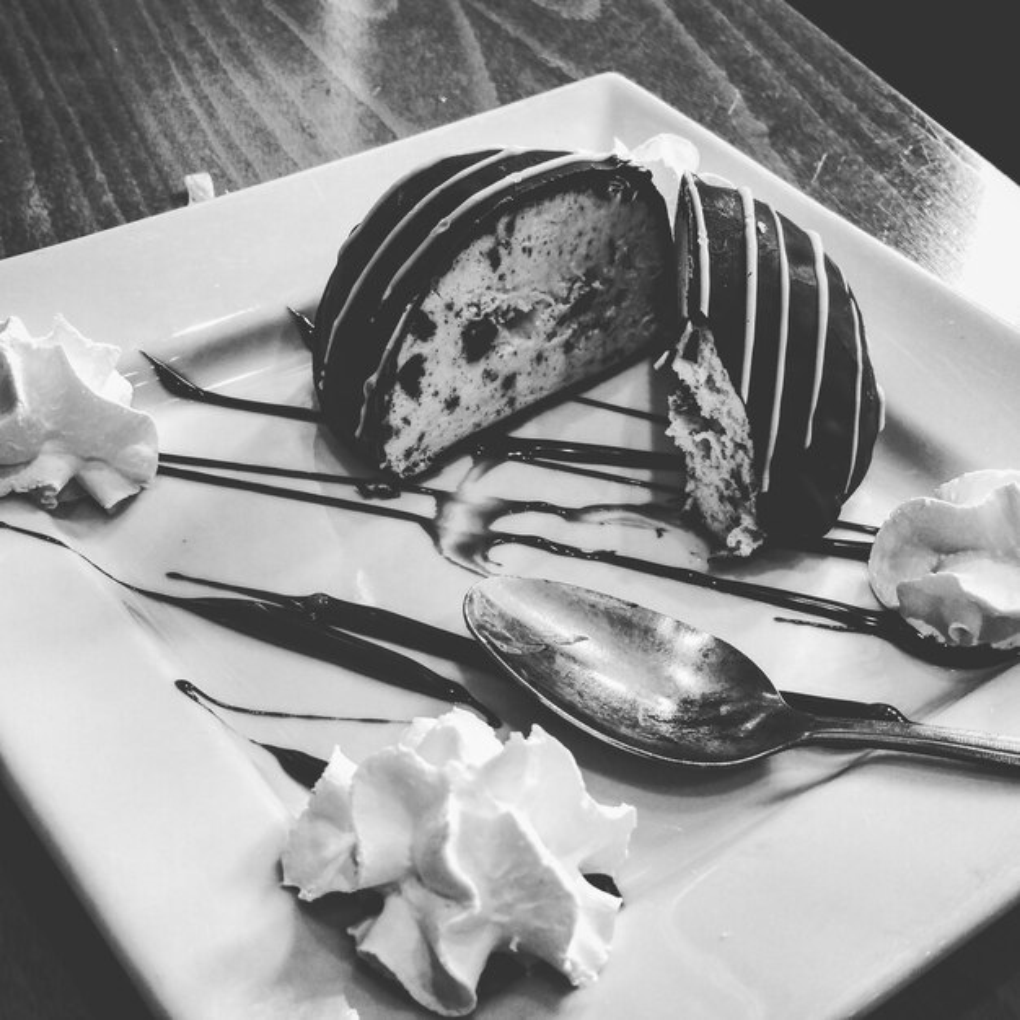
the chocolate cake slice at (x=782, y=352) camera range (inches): 12.1
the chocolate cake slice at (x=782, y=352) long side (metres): 0.065
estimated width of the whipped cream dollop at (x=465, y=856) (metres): 0.049
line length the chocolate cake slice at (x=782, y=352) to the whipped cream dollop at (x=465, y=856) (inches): 4.5
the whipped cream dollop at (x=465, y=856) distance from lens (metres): 0.248
